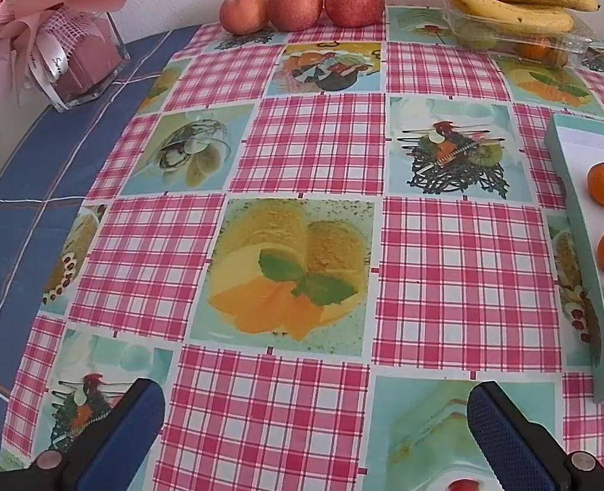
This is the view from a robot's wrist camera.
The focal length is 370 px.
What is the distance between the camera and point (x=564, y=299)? 19.7 centimetres
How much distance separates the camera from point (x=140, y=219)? 30.0 centimetres
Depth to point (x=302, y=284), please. 23.9 centimetres
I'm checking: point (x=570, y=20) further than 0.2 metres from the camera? yes
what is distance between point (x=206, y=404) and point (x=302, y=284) 9.9 centimetres
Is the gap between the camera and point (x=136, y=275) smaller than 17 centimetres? no
